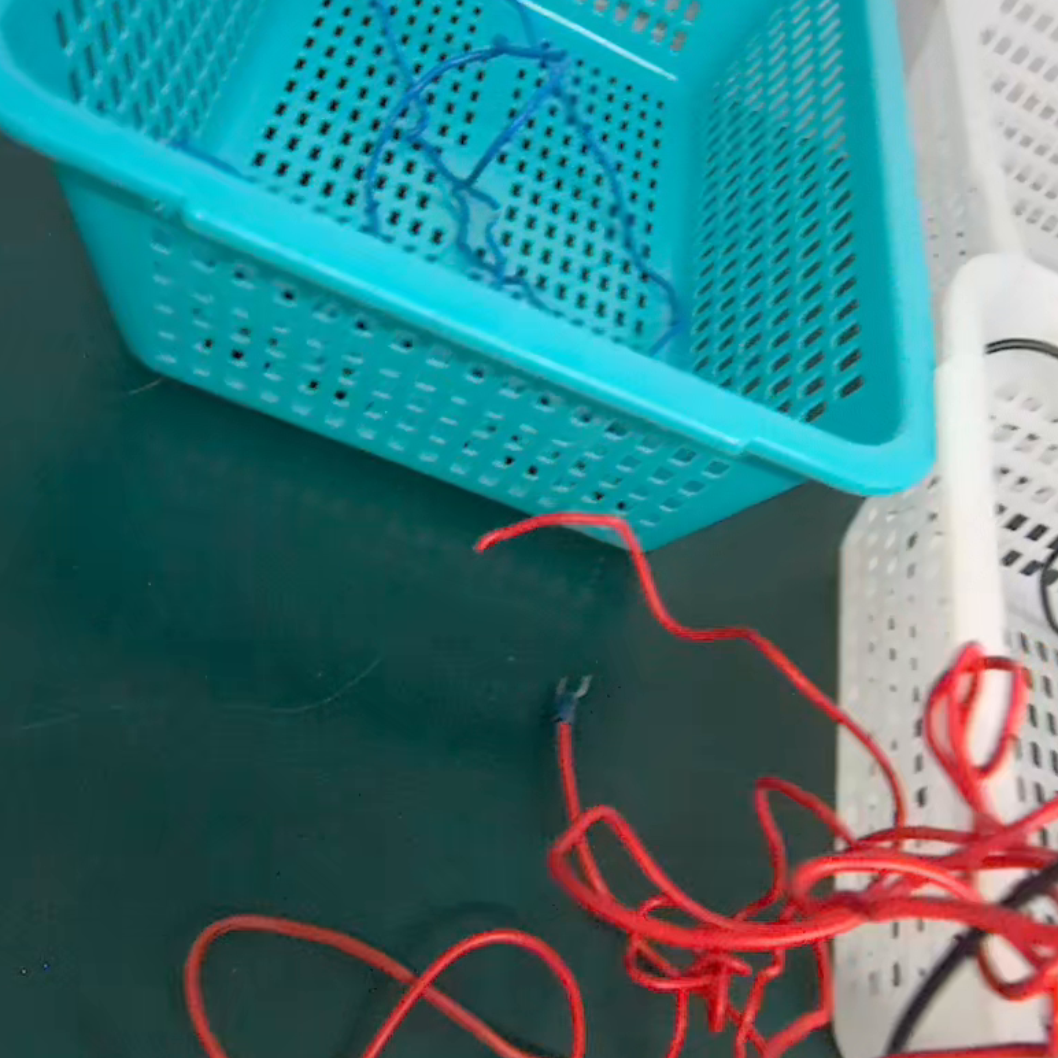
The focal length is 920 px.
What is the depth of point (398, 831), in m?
0.26
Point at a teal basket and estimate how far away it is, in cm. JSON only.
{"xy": [531, 244], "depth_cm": 38.6}
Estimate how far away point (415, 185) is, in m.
0.38
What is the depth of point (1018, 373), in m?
0.32
